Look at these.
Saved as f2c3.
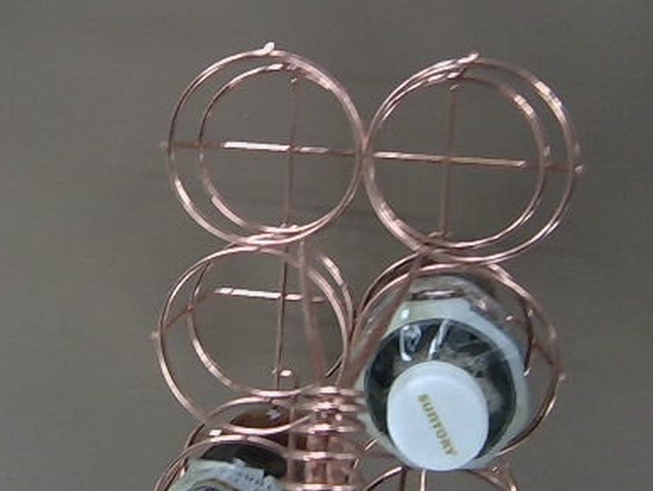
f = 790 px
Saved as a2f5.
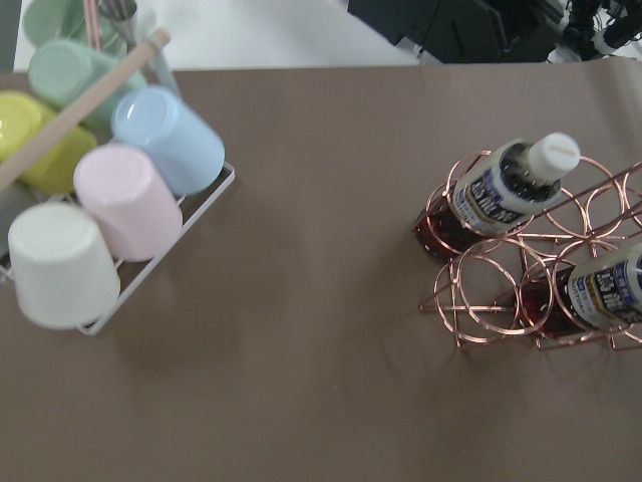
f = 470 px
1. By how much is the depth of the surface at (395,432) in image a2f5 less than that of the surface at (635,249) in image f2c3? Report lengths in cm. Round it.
8
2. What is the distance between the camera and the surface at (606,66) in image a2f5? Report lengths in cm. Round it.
62
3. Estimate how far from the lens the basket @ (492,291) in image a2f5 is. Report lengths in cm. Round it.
51
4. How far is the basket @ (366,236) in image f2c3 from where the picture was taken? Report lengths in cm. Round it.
53
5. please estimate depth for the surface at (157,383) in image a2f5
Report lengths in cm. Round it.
47
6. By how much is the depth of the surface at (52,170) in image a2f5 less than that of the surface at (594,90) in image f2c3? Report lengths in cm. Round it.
15
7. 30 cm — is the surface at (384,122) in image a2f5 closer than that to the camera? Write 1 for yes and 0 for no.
0
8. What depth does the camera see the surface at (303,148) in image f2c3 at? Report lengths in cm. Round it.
53
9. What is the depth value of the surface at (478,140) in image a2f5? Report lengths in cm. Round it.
57
